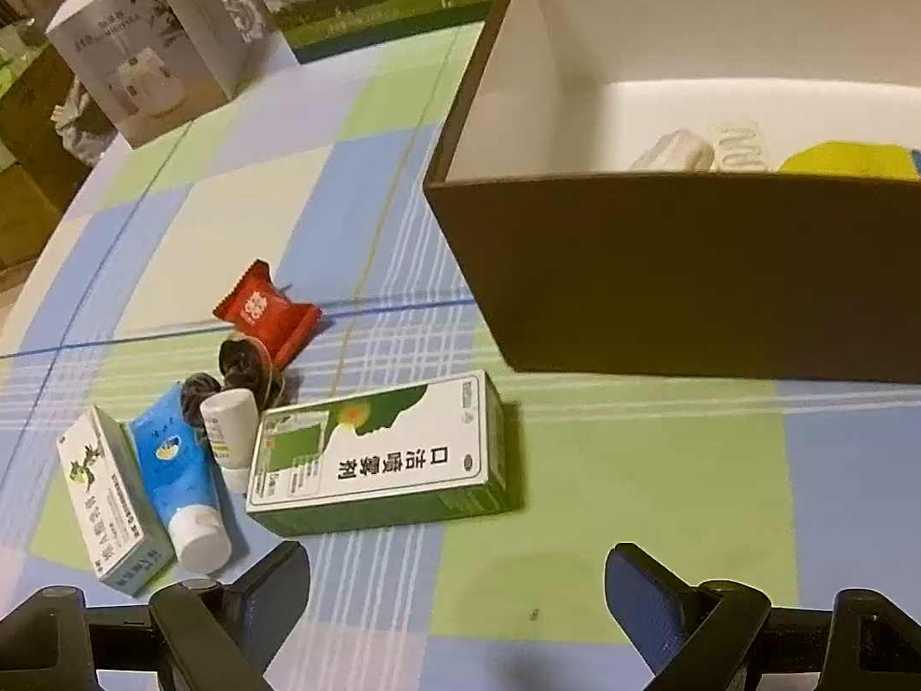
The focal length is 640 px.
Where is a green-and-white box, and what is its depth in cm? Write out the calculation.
Position in the image: (381, 454)
Endpoints: (362, 394), (388, 525)
Size in the image = √((388 − 362)² + (525 − 394)²) = 134 px
True size ≈ 5.9 cm
Depth = focal length × true size ÷ size in the image = 640 × 5.9 ÷ 134 = 28.2 cm
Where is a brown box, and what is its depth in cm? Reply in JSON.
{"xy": [754, 272], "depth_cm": 20.5}
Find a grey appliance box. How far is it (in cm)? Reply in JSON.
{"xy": [150, 42], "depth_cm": 49.6}
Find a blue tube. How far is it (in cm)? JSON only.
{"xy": [176, 472], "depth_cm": 32.4}
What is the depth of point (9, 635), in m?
0.066
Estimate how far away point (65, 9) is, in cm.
46.3
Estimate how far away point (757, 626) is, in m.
0.079
